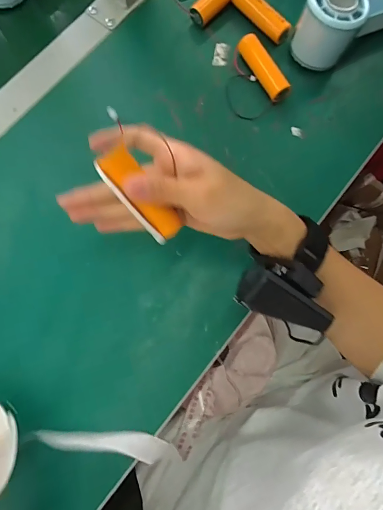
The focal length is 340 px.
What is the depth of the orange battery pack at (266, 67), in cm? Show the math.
Edge pixels: (242, 37), (282, 95)
Real size ≈ 7.3 cm
Size in the image = sqrt((282 - 242)^2 + (95 - 37)^2) = 70 px
Depth = focal length * real size / size in the image = 340 * 7.3 / 70 = 35.5 cm
